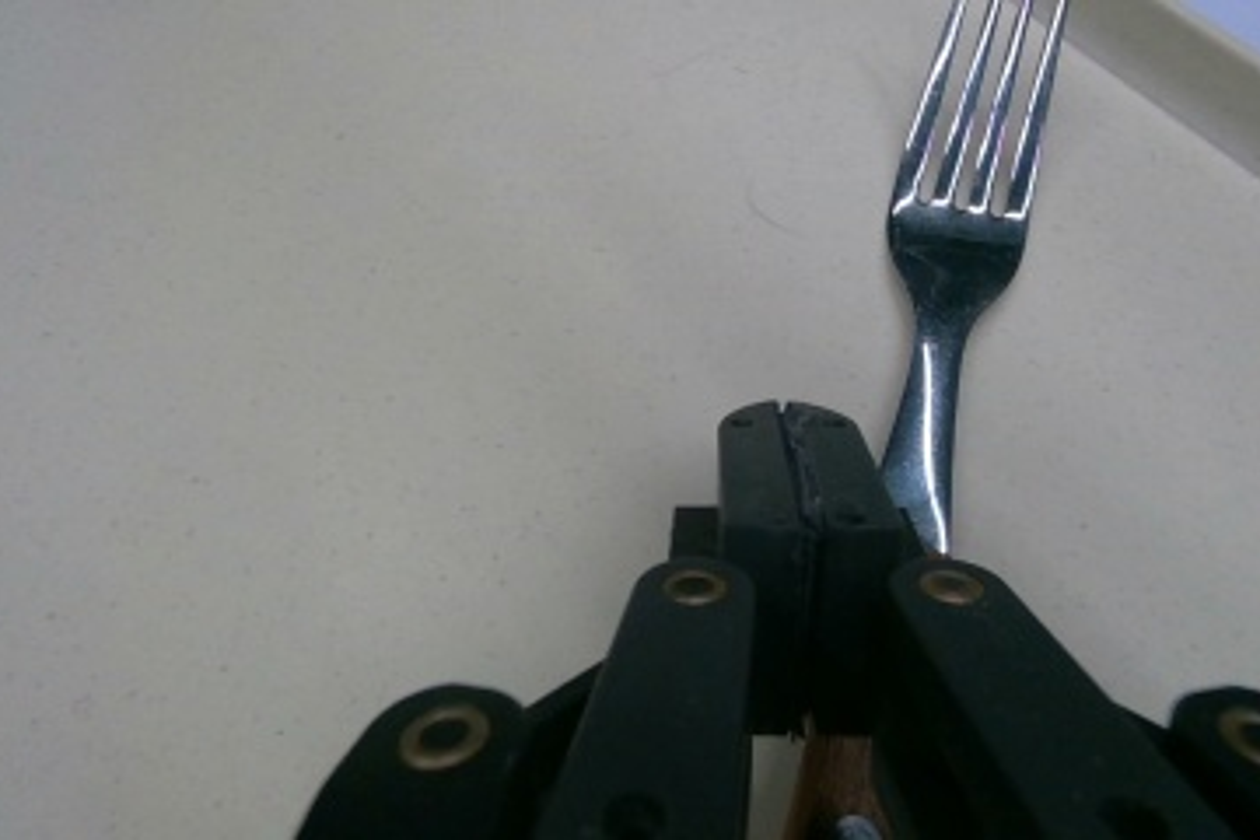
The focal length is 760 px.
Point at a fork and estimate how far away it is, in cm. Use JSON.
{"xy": [957, 225], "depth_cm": 13.5}
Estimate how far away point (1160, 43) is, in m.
0.143
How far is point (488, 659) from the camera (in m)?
0.106
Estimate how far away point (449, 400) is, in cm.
12.2
